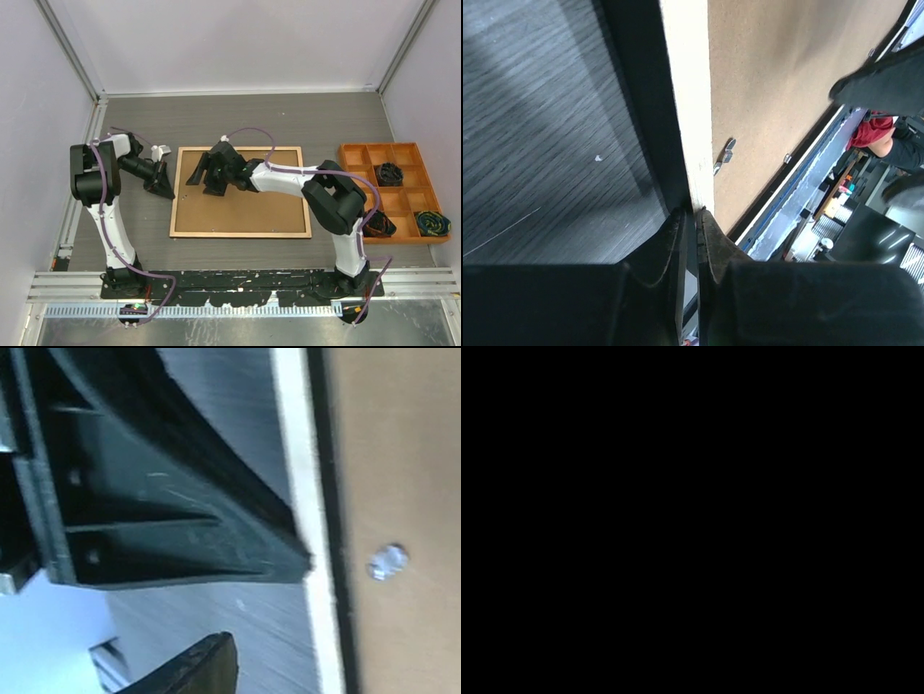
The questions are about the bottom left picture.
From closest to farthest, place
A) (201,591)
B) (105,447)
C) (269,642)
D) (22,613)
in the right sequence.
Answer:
(105,447) → (269,642) → (201,591) → (22,613)

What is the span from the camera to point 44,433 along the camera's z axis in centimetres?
20.2

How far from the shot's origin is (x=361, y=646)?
230 mm

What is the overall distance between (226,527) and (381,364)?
0.076 m

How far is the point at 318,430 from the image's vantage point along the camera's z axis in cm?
20.0

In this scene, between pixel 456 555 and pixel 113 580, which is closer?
pixel 456 555

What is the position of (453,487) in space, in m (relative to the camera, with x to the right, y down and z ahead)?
(0.061, -0.009, 0.167)

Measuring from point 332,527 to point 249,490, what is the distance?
31mm

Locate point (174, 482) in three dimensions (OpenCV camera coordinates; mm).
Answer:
(-17, -12, 212)

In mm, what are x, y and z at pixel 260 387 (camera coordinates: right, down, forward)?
(13, -50, 248)

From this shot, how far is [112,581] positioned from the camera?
22.9 cm

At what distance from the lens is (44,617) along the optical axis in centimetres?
61.8

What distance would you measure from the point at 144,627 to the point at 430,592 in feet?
1.061

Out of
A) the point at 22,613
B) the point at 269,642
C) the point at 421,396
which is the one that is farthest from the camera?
the point at 22,613

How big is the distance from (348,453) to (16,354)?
0.314 ft

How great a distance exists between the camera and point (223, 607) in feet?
1.154

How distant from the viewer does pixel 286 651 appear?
0.306m

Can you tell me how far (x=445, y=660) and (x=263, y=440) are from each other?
0.376ft

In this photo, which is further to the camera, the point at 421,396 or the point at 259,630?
the point at 259,630

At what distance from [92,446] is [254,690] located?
193 millimetres

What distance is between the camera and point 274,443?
0.254m

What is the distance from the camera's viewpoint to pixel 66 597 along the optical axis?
0.625m

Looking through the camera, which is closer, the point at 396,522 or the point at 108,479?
the point at 396,522
